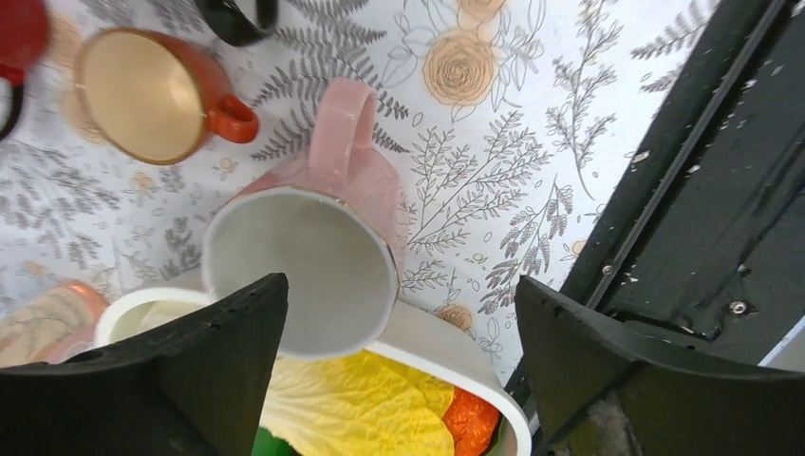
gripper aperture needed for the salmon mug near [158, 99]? 6.9 cm
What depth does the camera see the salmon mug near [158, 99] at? 19.7 cm
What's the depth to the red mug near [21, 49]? 22.9 cm
